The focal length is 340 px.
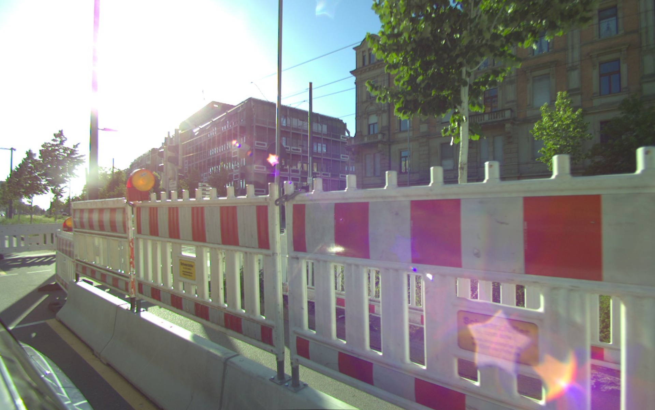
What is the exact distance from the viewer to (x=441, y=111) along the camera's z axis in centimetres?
420

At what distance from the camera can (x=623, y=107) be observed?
60.8 ft

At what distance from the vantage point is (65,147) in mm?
20191

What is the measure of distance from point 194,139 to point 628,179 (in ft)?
246

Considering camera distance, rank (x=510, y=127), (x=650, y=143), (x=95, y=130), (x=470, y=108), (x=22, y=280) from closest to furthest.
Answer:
(x=470, y=108) → (x=22, y=280) → (x=95, y=130) → (x=650, y=143) → (x=510, y=127)

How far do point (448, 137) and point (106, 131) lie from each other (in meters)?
25.6

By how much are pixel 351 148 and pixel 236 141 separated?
34094 millimetres

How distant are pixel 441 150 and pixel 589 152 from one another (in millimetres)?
19318

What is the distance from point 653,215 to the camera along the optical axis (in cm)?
2058

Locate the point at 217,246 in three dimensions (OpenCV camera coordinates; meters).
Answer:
(-4.54, 1.81, 14.72)

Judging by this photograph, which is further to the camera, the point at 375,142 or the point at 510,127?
the point at 375,142

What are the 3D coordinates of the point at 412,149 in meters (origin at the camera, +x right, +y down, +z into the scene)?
(8.45, -4.98, 31.83)

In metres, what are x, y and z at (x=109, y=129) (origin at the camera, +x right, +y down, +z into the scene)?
(-8.45, -2.87, 13.52)

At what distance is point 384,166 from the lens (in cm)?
3357

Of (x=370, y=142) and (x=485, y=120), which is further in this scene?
(x=370, y=142)

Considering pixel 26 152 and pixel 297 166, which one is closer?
pixel 26 152

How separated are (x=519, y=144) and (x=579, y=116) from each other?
16.0m

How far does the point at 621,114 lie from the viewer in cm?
2218

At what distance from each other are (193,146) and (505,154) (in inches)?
2625

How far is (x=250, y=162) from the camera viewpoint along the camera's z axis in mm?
59863

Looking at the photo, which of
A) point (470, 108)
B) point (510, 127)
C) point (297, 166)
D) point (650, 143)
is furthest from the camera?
point (297, 166)

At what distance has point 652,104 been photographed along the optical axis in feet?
68.5

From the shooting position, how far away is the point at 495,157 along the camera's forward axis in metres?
27.3
